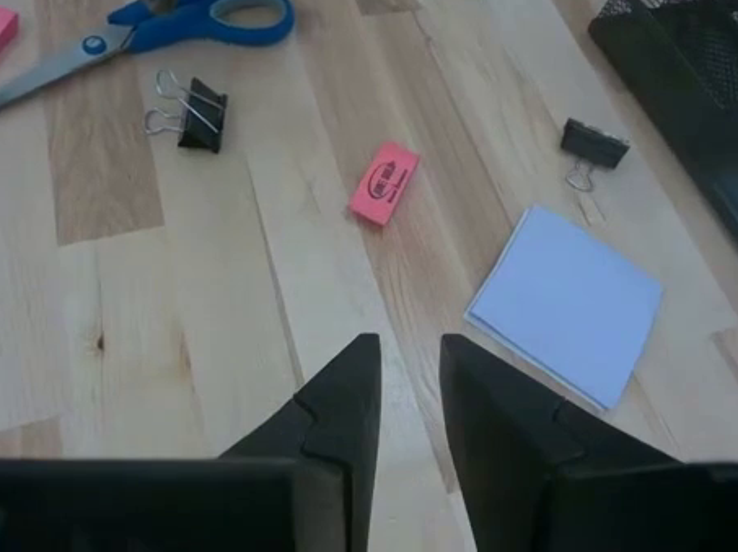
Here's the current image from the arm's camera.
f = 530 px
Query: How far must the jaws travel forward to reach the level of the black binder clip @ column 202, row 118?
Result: 16.8 centimeters
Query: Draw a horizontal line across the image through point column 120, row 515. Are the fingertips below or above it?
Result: Above
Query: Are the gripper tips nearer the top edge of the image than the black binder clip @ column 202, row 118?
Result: No
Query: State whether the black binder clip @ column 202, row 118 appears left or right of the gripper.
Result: Left
